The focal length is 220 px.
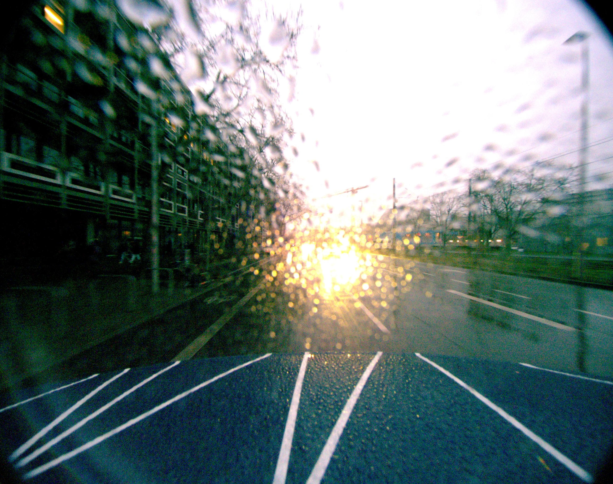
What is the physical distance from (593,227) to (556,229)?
4.90m

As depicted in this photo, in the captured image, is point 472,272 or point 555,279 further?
point 472,272

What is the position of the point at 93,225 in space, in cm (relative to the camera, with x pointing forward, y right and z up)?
(1423, -1416, 128)

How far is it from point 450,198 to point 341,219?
29.8 meters

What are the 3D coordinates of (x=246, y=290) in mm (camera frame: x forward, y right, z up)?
(8239, -2336, -1757)

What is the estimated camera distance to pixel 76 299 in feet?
21.2

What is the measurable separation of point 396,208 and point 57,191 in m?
29.2

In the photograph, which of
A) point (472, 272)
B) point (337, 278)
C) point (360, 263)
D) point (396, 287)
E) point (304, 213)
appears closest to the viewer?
point (396, 287)

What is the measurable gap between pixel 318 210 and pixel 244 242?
65.5ft

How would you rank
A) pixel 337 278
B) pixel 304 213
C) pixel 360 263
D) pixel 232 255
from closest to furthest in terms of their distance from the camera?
1. pixel 337 278
2. pixel 360 263
3. pixel 232 255
4. pixel 304 213

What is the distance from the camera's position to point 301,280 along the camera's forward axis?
10113 mm

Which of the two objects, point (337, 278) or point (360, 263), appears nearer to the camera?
point (337, 278)

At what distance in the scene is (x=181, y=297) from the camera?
277 inches

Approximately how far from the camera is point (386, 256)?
23.9 meters

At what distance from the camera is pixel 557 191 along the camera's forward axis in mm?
47562

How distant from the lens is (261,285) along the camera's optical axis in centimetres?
919

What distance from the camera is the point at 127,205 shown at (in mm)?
15709

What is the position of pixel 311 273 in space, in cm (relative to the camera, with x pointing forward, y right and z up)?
(1226, 21, -164)

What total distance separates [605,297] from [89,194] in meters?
24.5

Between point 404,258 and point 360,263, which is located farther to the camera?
point 404,258

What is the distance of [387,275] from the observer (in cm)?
1080

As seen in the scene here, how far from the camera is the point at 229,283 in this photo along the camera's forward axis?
9920 mm

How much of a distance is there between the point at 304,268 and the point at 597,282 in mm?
12711
